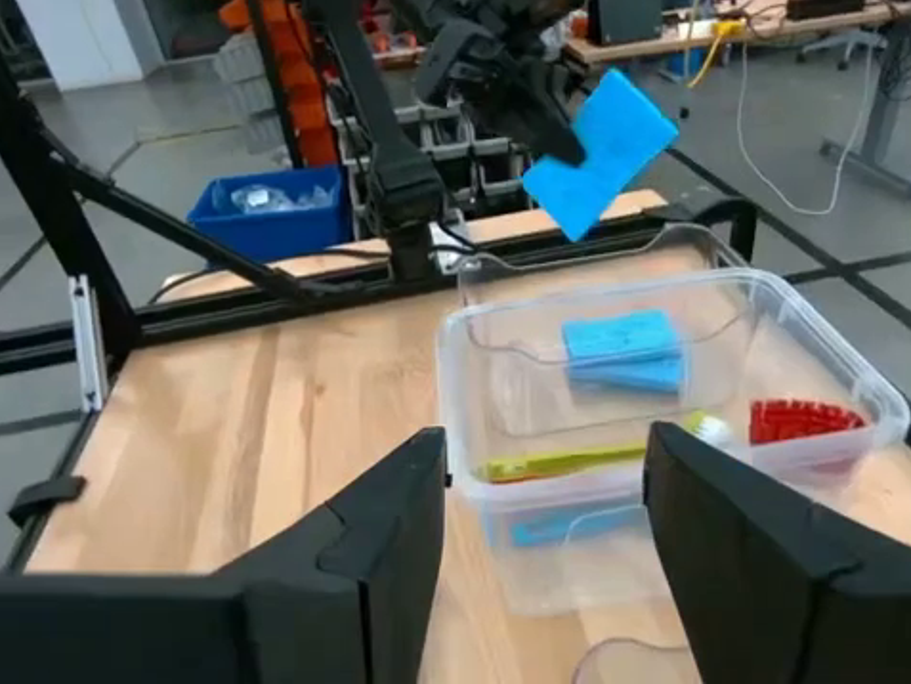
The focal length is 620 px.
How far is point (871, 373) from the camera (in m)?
0.361
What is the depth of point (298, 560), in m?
0.061
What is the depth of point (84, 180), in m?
0.631
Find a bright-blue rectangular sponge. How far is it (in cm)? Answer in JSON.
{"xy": [623, 128], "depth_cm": 42.0}
